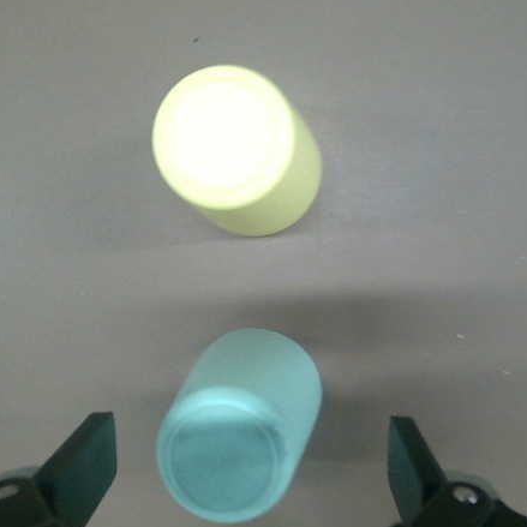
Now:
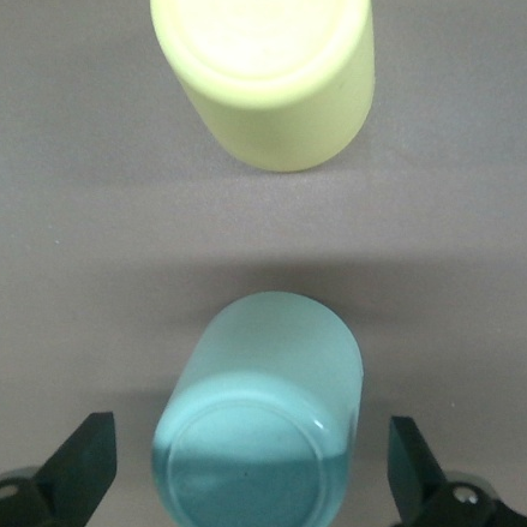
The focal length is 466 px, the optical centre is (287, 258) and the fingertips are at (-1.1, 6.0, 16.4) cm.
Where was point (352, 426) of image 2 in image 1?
[308, 427]
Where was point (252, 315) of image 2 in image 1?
[232, 346]
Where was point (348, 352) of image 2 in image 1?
[305, 371]
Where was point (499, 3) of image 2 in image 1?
[409, 108]
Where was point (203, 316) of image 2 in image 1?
[196, 348]
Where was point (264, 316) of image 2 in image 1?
[241, 347]
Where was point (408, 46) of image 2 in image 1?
[345, 140]
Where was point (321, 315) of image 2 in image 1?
[285, 344]
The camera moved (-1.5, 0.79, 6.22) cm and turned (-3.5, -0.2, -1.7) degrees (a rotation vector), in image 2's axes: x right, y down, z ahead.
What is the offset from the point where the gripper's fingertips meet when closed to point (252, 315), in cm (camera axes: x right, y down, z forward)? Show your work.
In image 1: (232, 346)
Lens distortion: small
Without the rotation = (232, 346) rotated by (3.5, 0.2, 1.7) degrees = (232, 315)
Parallax in x = 232 - 252 = -20 px
Pixels from centre = 232 - 287 = -55 px
Depth = (focal length * move right - pixels from centre * move ahead) / parallax = (466 * (-1.5) - (-55) * 6.22) / (-20) = (-699 - (-342.1)) / (-20) = -356.9 / (-20) = 17.8 cm
Right of the camera = (x - centre x) * depth / focal length = (252 - 287) * 17.8 / 466 = -1.3 cm
Down from the camera = (y - centre y) * depth / focal length = (315 - 258) * 17.8 / 466 = 2.2 cm
Offset = (right, down, depth) - fingertips = (-1.3, 2.2, 17.8) - (-1.1, 6.0, 16.4) = (-0.2, -3.8, 1.4) cm
Between the fingers? no
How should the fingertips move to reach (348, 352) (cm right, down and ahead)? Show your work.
In image 1: (305, 371)
Lens distortion: small
Without the rotation = (305, 371) rotated by (3.5, 0.2, 1.7) degrees = (303, 342)
Parallax in x = 303 - 348 = -45 px
Pixels from centre = 303 - 287 = 16 px
Depth = (focal length * move right - pixels from centre * move ahead) / parallax = (466 * (-1.5) - 16 * 6.22) / (-45) = (-699 - 99.52) / (-45) = -798.52 / (-45) = 17.7 cm
Right of the camera = (x - centre x) * depth / focal length = (348 - 287) * 17.7 / 466 = 2.3 cm
Down from the camera = (y - centre y) * depth / focal length = (352 - 258) * 17.7 / 466 = 3.6 cm
Offset = (right, down, depth) - fingertips = (2.3, 3.6, 17.7) - (-1.1, 6.0, 16.4) = (3.4, -2.4, 1.3) cm
Between the fingers? no
